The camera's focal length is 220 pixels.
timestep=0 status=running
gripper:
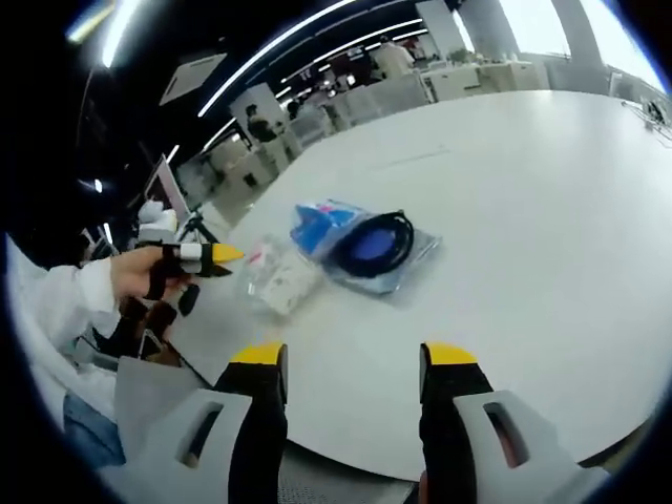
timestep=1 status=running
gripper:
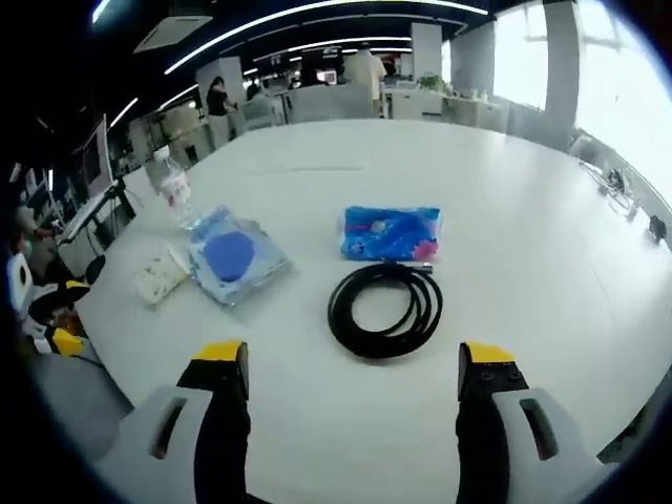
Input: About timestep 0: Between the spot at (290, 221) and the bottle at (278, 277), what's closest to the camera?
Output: bottle at (278, 277)
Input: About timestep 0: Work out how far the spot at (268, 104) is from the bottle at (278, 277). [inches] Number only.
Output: 207.1
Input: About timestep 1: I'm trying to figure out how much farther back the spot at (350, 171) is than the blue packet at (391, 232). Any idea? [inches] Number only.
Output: 7.1
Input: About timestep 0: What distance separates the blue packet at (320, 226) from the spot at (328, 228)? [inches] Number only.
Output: 1.1
